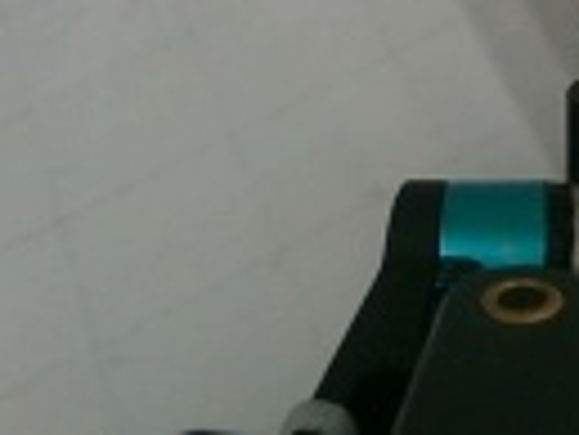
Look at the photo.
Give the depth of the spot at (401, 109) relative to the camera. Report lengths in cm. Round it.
13 cm

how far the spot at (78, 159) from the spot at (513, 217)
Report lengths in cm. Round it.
8 cm

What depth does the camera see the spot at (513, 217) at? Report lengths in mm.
80 mm

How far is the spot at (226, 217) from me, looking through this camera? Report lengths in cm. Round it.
13 cm

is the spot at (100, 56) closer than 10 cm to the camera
No

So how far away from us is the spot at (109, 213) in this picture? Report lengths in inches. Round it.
5 in

